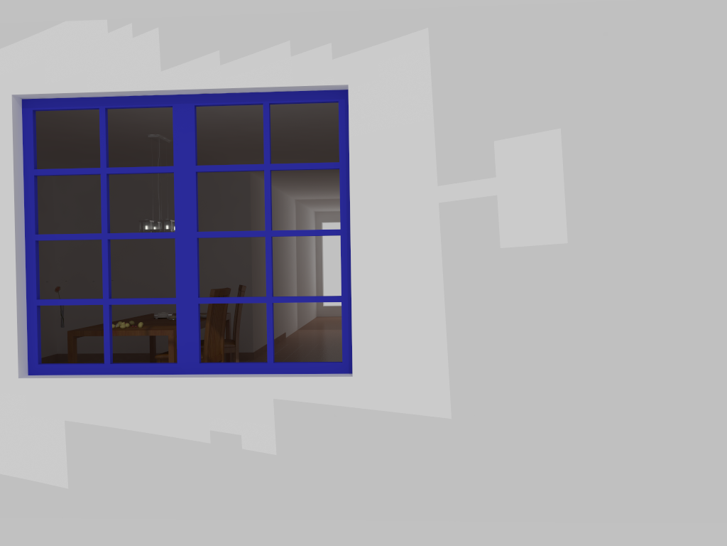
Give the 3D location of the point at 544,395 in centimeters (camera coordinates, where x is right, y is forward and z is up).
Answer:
(88, 305, -59)

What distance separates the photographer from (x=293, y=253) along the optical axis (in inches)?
464

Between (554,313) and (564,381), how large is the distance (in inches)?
13.1

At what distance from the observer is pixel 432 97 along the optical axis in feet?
10.0

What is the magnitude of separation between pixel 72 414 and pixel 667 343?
2.95 meters

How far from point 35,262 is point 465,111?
2.32m

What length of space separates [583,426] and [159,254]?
21.9ft

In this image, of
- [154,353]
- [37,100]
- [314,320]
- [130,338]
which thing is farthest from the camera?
[314,320]

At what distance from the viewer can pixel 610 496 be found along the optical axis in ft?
9.99

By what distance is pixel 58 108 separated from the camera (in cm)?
324

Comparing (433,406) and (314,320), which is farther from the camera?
(314,320)

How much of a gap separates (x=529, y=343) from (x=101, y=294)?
274 inches

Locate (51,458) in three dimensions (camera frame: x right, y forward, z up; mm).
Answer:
(-1582, 3192, -938)

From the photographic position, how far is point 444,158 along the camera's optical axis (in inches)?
121

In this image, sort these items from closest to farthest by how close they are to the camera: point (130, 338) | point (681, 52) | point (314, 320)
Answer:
point (681, 52) < point (130, 338) < point (314, 320)

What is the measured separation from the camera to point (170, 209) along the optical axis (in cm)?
842

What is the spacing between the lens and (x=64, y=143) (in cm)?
628

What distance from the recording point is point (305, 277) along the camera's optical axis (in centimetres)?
1328

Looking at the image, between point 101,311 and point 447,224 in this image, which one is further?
point 101,311

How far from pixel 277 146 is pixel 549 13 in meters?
4.01

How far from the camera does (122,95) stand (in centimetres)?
322

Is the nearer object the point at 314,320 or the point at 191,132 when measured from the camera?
the point at 191,132

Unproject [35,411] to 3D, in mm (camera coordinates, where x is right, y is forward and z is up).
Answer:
(-1665, 3192, -704)
